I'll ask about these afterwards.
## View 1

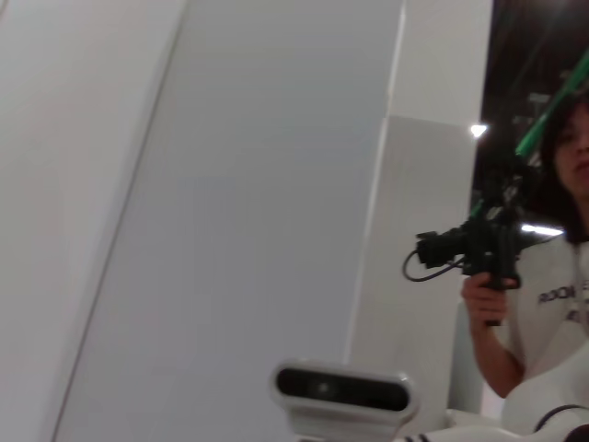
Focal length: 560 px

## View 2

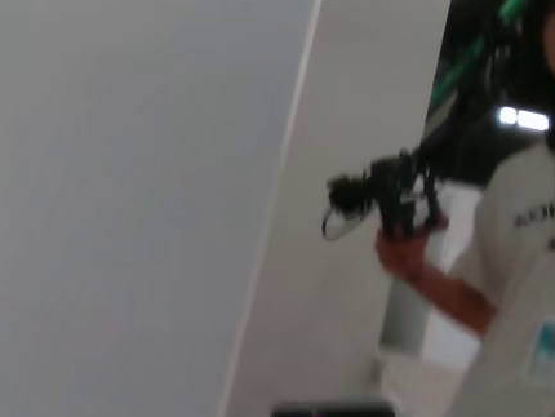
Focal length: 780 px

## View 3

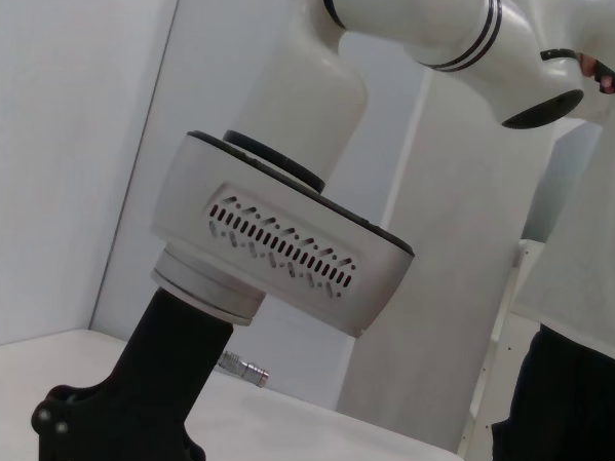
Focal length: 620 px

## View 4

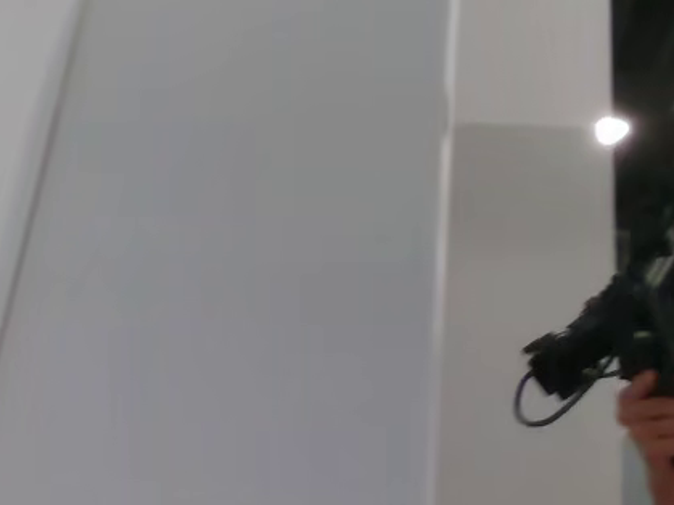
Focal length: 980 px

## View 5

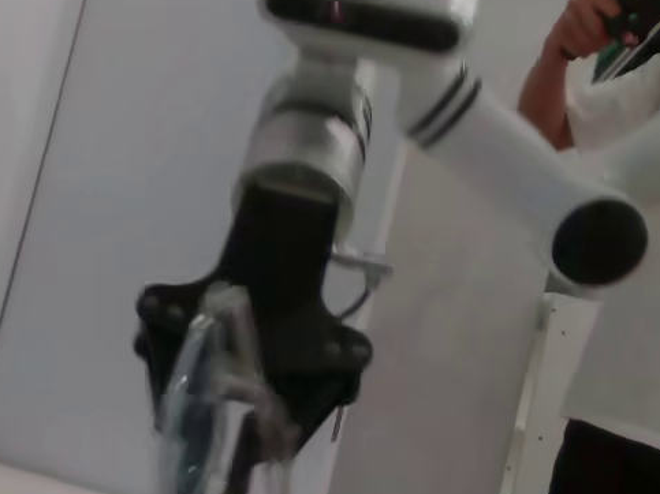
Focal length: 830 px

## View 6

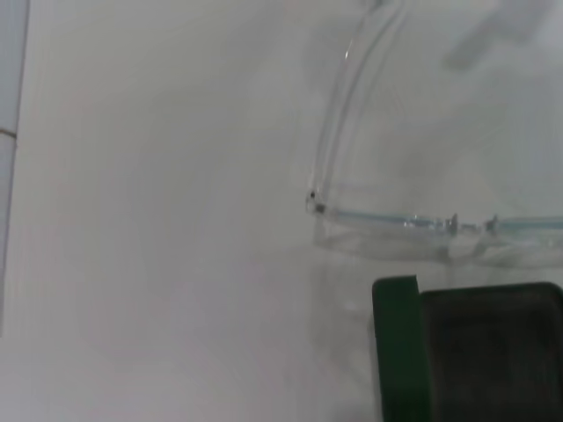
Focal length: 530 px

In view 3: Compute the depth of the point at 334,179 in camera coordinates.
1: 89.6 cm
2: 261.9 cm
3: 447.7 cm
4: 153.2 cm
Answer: 1
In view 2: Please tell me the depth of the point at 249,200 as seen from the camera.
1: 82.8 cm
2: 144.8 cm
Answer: 1
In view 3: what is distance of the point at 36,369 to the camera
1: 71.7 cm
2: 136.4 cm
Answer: 1
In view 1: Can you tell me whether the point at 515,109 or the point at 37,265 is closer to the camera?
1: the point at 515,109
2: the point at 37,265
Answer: 2
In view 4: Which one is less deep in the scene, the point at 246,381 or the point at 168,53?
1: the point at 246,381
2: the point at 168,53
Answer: 1
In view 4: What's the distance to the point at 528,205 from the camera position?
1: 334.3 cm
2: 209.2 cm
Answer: 2
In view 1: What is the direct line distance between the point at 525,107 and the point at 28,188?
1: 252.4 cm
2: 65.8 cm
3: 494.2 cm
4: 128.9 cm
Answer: 3
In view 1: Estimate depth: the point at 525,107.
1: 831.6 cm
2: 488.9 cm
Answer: 2
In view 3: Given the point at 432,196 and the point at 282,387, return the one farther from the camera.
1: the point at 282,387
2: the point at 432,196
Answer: 2
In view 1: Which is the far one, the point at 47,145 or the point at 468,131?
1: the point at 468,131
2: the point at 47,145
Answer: 1
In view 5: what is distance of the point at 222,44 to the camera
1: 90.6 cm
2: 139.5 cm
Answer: 1
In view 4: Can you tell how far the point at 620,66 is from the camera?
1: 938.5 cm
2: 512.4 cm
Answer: 2
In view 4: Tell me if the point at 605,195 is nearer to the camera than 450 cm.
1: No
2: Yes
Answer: 2
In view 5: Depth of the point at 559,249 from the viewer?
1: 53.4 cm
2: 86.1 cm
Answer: 1
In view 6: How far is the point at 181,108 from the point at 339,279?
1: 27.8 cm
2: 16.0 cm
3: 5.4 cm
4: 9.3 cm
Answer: 2
